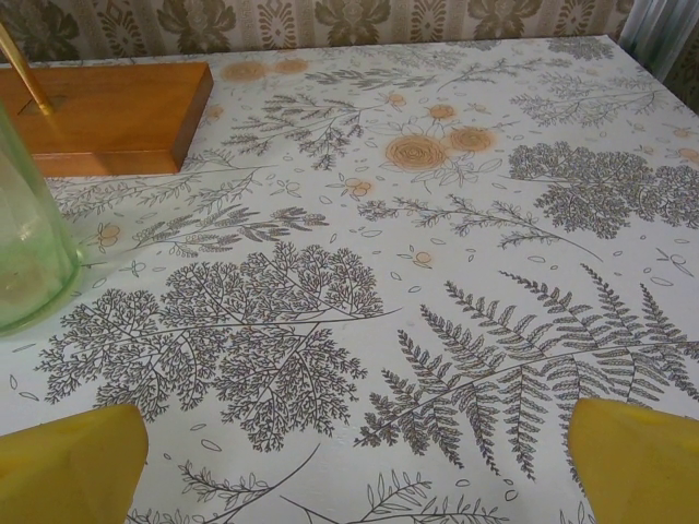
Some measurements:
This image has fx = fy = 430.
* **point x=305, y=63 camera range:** 37.4 centimetres
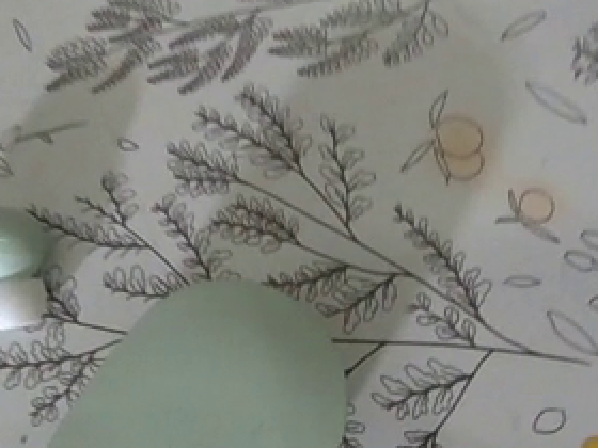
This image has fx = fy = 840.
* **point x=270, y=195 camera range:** 17.2 centimetres
